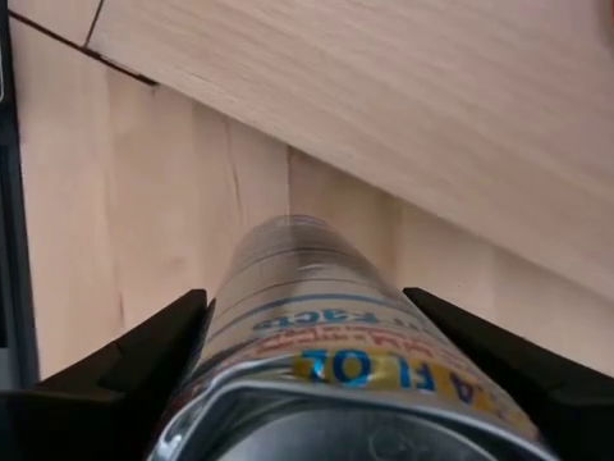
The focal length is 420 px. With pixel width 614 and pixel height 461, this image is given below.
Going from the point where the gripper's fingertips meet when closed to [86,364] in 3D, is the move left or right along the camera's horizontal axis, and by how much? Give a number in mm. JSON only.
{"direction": "left", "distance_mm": 36}

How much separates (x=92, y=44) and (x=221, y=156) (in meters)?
0.073

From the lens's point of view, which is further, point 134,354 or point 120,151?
point 120,151

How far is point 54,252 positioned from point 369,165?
0.582 feet

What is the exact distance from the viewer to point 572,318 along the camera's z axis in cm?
19.2

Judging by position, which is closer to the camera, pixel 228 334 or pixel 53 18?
pixel 228 334

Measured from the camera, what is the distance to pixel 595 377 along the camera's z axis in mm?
65

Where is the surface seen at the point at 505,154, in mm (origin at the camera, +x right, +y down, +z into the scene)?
(69, -27, 151)

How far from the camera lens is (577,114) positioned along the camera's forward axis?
0.147 m

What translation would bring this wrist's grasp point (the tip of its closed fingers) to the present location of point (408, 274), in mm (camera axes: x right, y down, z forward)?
(46, 1, 89)

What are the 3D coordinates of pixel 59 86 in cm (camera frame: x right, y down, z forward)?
(-13.2, -7.7, 20.9)

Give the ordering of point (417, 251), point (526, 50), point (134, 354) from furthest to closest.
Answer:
point (417, 251), point (526, 50), point (134, 354)

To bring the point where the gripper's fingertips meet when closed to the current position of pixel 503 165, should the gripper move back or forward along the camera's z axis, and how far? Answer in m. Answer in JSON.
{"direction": "forward", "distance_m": 0.042}

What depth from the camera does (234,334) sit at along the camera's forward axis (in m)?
0.068

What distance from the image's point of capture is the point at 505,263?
0.633 feet

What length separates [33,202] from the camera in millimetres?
216

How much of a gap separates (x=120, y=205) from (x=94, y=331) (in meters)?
0.072

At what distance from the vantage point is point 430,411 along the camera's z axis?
0.055 meters

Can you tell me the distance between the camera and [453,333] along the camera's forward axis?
0.272 ft

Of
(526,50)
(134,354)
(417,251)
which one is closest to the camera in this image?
(134,354)

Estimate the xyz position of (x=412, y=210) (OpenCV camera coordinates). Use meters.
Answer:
(0.048, -0.009, 0.196)

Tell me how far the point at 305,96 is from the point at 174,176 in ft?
0.280

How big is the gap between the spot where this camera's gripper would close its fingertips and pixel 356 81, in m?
0.089

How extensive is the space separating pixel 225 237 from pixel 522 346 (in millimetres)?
154

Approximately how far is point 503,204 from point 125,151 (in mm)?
175

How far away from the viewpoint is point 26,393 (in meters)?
0.037

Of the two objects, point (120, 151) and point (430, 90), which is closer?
point (430, 90)
